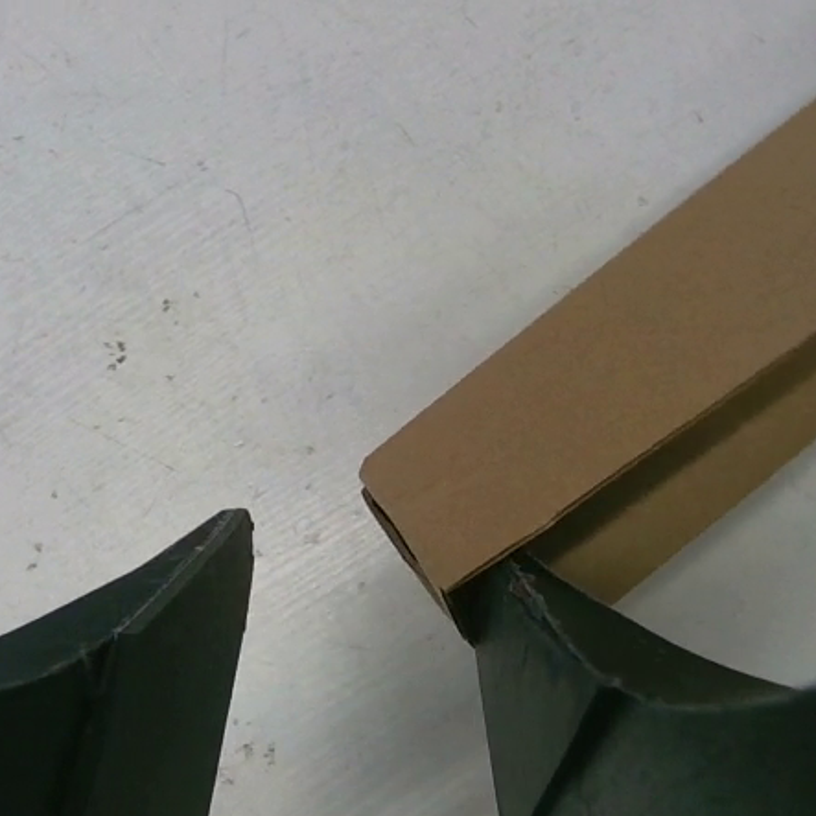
Along the approach direction, how far must the gripper still advance to reach the box at (597,442)? Reply in plain English.
Approximately 6 mm.
Please say if the box at (597,442) is on the left or right of the tool. Reply in plain English.
Right, that's it.
